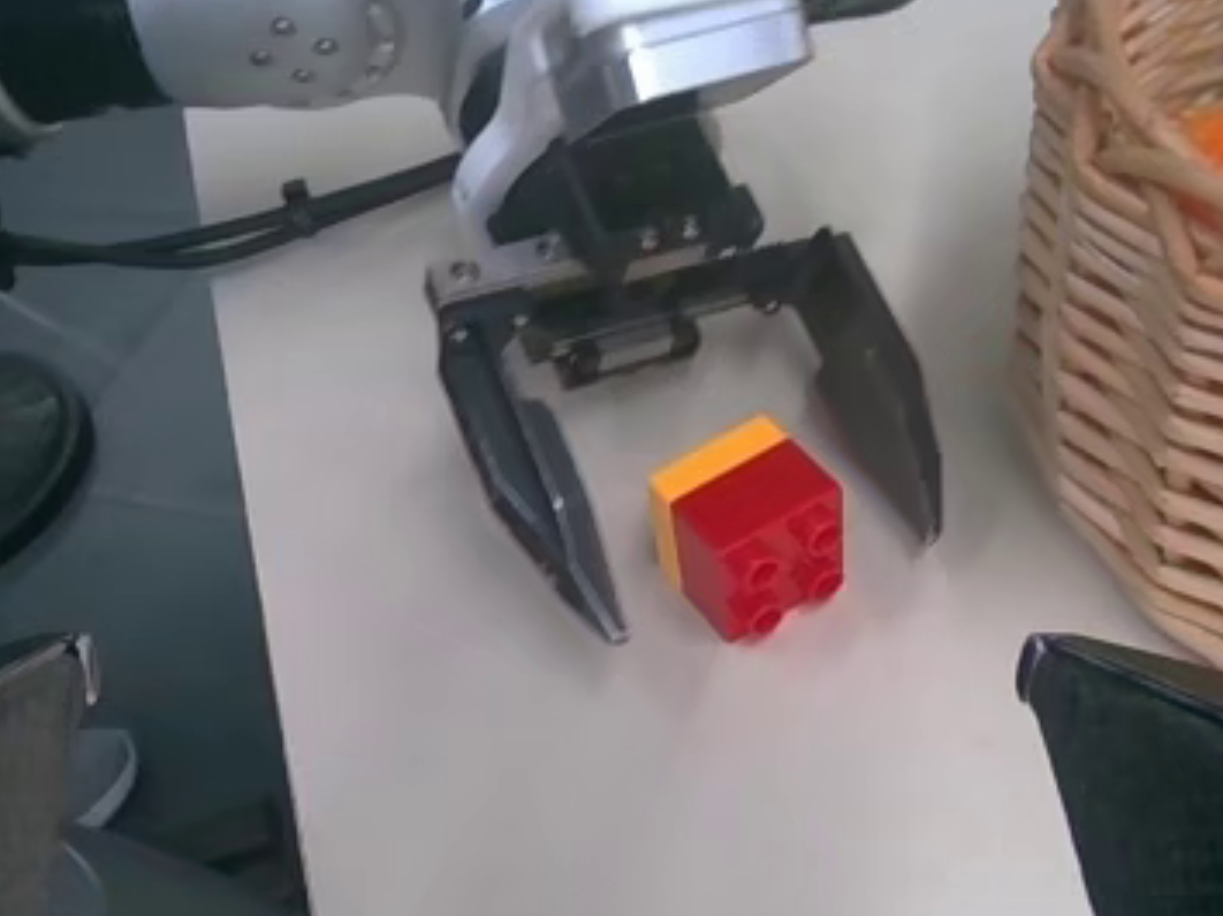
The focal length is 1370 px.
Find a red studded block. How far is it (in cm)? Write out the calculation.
Pixel: (761, 527)
Endpoints: (681, 588), (841, 499)
Apparent span = √((841 − 681)² + (588 − 499)²) = 183 px
Physical span ≈ 3.9 cm
Distance = focal length × physical span ÷ apparent span = 1370 × 3.9 ÷ 183 = 29.2 cm
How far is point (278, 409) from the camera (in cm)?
37.7
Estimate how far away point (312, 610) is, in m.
0.326
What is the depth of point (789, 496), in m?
0.276
